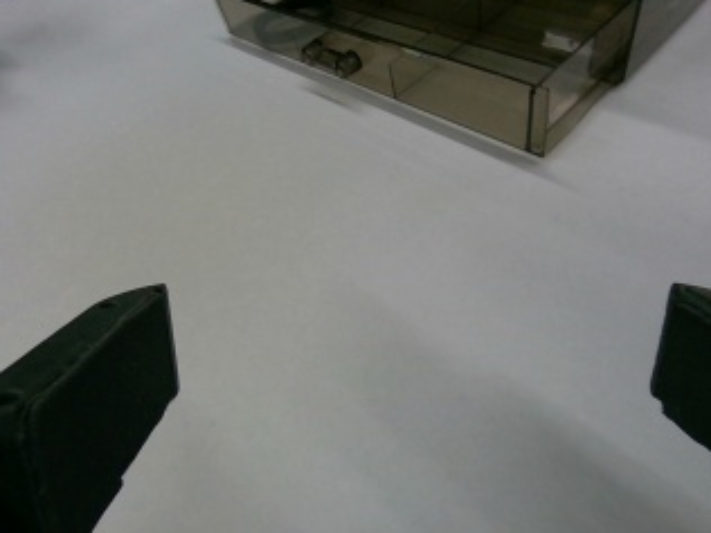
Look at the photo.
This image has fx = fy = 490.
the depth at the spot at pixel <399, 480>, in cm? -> 13.1 centimeters
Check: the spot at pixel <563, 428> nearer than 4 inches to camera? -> no
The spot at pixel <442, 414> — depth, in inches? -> 5.5 inches
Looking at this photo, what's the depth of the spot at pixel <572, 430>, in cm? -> 12.9 centimeters
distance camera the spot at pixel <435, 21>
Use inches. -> 10.5 inches
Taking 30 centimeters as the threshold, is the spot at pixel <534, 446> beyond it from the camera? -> no
